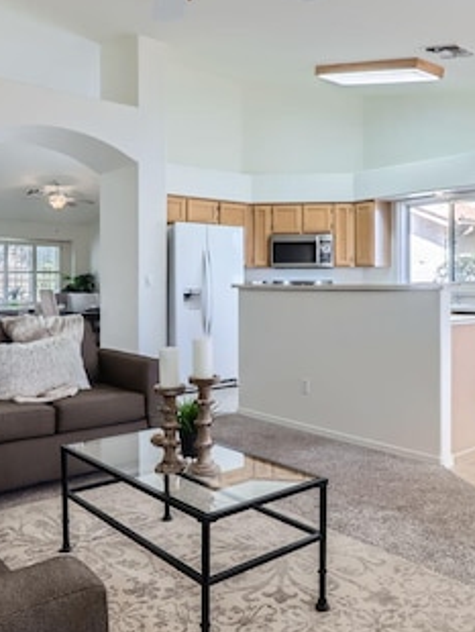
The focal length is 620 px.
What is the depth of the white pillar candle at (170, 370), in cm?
236.9
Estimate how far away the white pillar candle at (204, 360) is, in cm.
240.8
